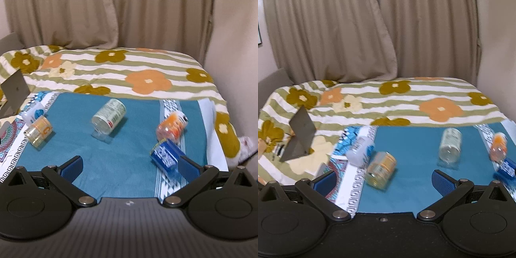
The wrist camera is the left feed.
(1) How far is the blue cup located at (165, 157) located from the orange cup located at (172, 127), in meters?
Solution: around 0.086m
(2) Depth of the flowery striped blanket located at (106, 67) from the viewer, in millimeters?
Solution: around 1004mm
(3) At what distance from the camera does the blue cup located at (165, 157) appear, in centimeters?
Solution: around 29.9cm
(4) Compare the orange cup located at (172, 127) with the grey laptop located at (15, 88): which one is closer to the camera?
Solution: the orange cup
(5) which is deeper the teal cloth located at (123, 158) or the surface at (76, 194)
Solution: the teal cloth located at (123, 158)
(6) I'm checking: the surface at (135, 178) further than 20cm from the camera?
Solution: yes
